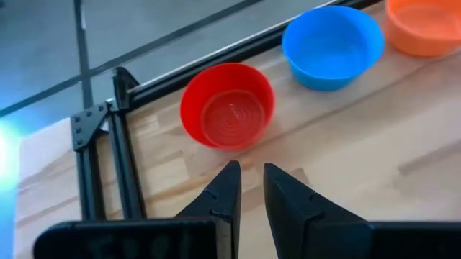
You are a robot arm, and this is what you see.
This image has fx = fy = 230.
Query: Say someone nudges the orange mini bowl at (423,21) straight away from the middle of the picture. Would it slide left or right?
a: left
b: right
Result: b: right
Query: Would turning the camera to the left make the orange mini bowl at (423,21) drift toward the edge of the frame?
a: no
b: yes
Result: b: yes
